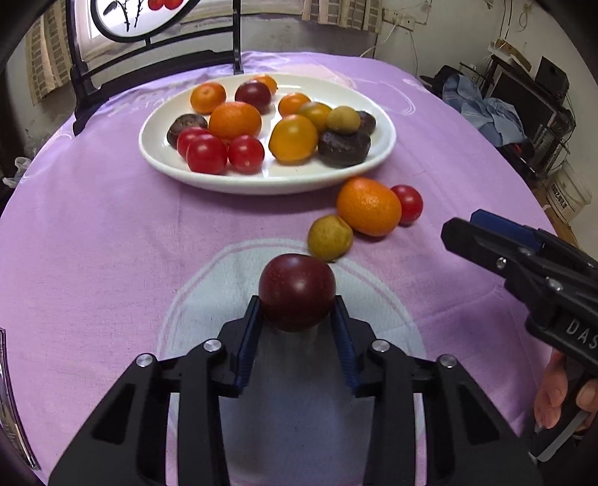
Q1. Is the camera more than 20 centimeters away from pixel x=369, y=419?
A1. nope

Q2. Can you tell how far the dark red plum at pixel x=297, y=290 is from the camera, in cm? Reply in plain English.
A2. Maybe 9.9 centimeters.

Q3. Of pixel x=342, y=309 and pixel x=386, y=101, is the latter farther from the camera?
A3. yep

Q4. How far into the scene is pixel x=461, y=111, counting from the camera, in cm? Reply in plain English.
A4. It's 66.4 centimeters away.

